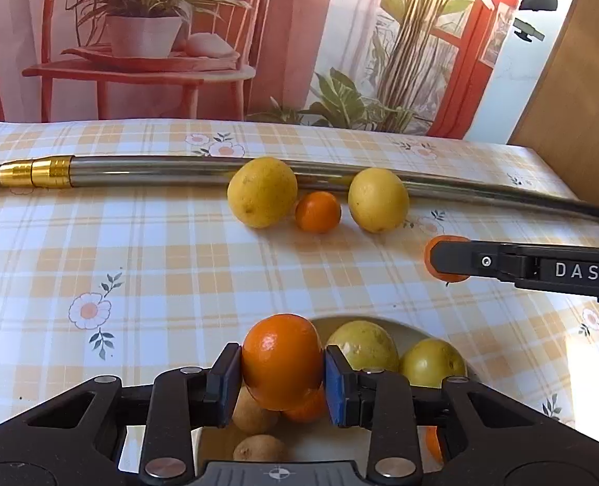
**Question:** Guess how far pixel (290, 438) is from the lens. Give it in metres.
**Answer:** 0.204 metres

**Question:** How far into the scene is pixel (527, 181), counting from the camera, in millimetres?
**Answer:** 531 millimetres

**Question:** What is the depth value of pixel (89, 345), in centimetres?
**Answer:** 22.1 centimetres

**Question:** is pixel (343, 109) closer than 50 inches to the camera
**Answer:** yep

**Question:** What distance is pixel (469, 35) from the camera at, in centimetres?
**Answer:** 66.1 centimetres

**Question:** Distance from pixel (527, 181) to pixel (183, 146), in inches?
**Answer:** 19.6 inches

